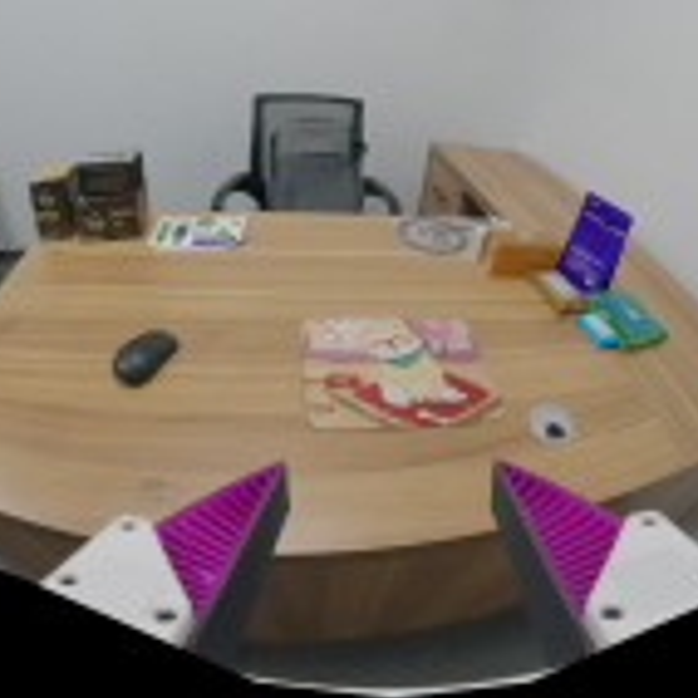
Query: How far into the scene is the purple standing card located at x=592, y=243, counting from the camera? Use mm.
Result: 753 mm.
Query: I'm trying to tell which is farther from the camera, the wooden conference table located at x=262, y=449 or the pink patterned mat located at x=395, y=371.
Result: The pink patterned mat.
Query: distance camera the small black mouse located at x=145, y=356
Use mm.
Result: 522 mm.
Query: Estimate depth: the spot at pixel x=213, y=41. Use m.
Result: 1.438 m.
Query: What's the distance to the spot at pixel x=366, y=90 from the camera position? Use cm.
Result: 168.9 cm.
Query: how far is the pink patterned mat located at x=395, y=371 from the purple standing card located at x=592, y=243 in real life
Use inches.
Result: 20.3 in.
